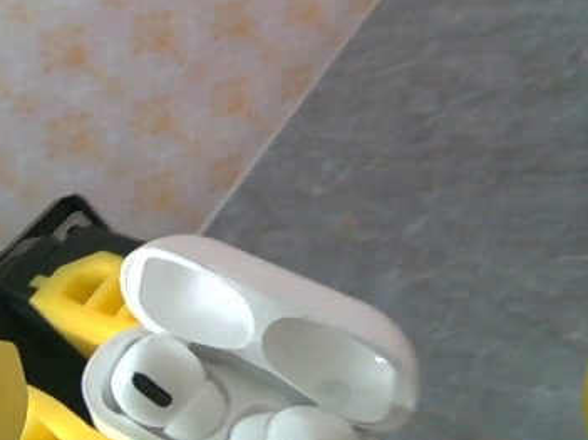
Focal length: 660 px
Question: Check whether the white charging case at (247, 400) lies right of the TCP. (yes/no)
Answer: No.

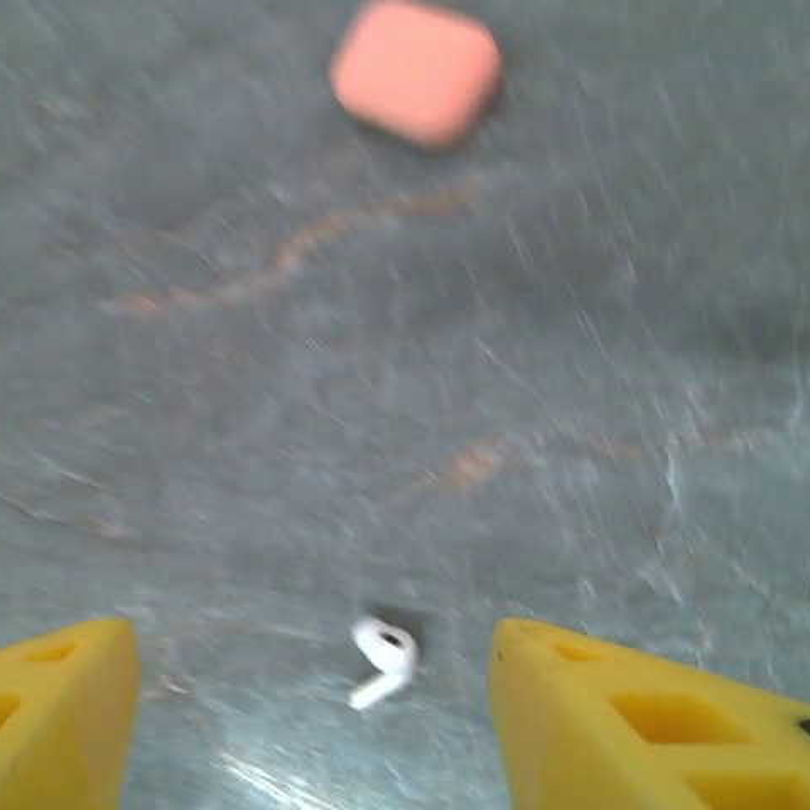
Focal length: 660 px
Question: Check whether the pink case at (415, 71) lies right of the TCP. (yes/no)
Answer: Yes.

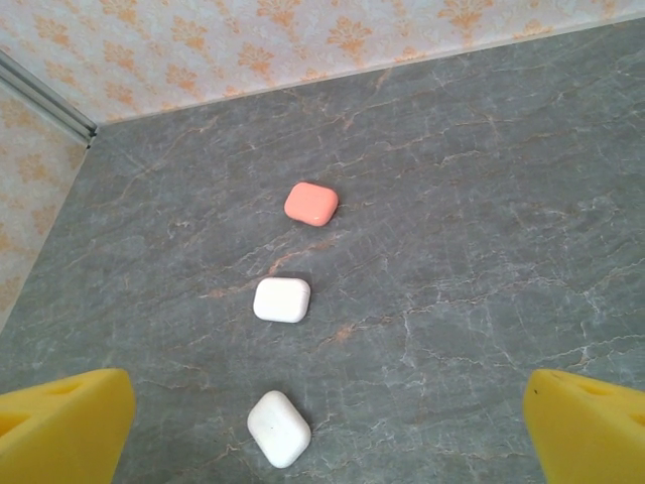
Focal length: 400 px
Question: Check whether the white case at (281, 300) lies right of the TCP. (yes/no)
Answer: No.

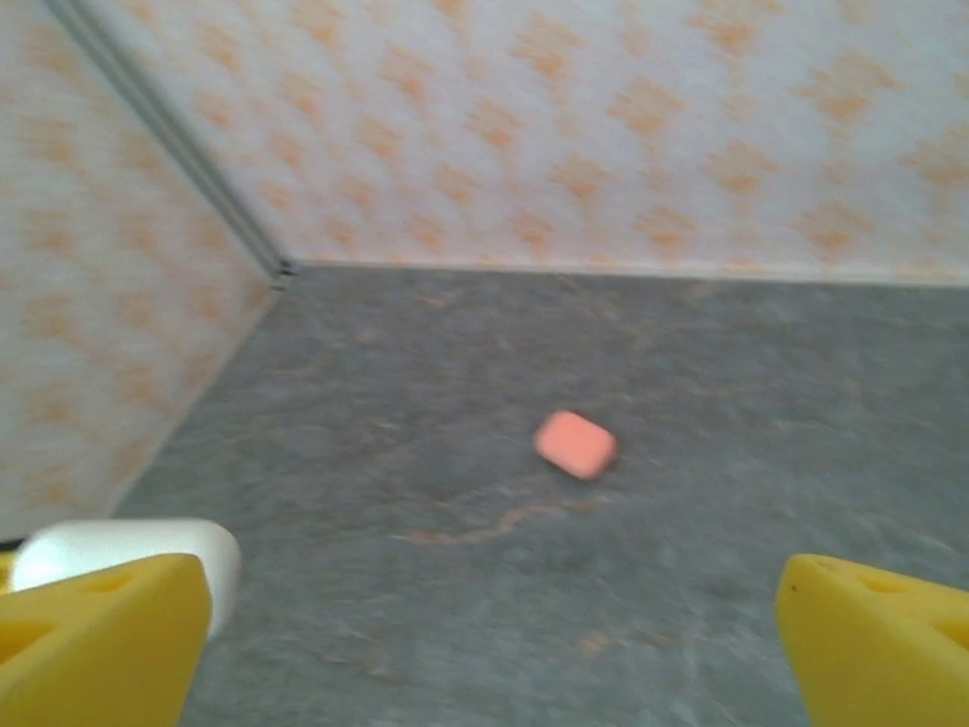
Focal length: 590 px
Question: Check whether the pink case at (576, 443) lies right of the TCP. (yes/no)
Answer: Yes.

